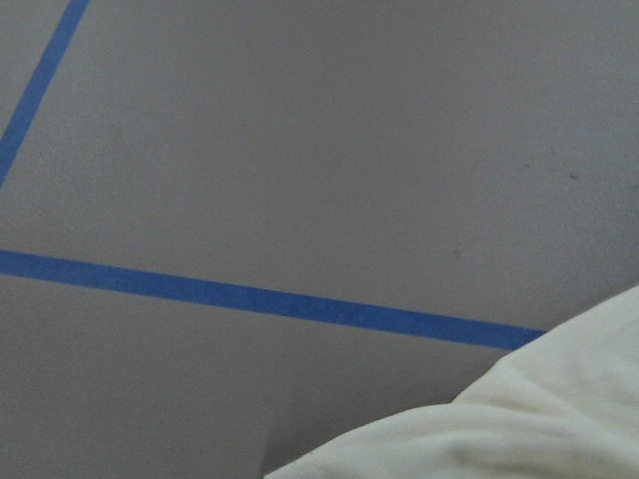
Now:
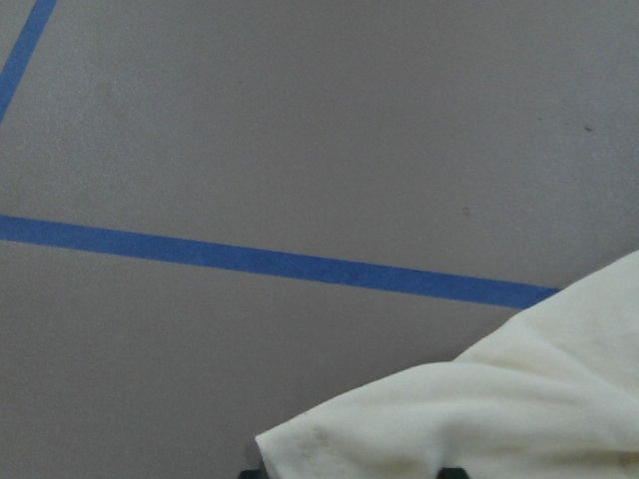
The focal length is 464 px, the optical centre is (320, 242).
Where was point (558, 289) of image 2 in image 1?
[542, 332]
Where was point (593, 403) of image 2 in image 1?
[574, 444]
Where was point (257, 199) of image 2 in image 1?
[258, 239]
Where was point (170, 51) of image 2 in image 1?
[177, 93]
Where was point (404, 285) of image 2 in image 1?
[397, 326]
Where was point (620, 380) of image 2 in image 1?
[599, 422]
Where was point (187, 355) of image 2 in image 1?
[189, 392]
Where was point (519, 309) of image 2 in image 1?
[506, 351]
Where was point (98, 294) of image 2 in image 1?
[104, 331]
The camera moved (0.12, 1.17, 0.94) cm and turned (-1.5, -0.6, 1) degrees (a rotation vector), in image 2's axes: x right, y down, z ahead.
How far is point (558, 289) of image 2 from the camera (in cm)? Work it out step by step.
Same point in image 1: (542, 332)
Lens distortion: small
Without the rotation = (542, 332) rotated by (1.5, 0.6, -1) degrees = (548, 316)
Shift in y = 316 - 289 = 27 px
Pixels from centre = 316 - 242 = 74 px
Depth = (focal length · move down - pixels from centre · move ahead) / shift = (464 · 1.17 - 74 · 0.94) / 27 = (542.88 - 69.56) / 27 = 473.32 / 27 = 17.5 cm
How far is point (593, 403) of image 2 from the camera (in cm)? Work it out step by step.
Same point in image 1: (574, 444)
Lens distortion: small
Without the rotation = (574, 444) rotated by (1.5, 0.6, -1) degrees = (581, 426)
Shift in y = 426 - 403 = 23 px
Pixels from centre = 426 - 242 = 184 px
Depth = (focal length · move down - pixels from centre · move ahead) / shift = (464 · 1.17 - 184 · 0.94) / 23 = (542.88 - 172.96) / 23 = 369.92 / 23 = 16.1 cm
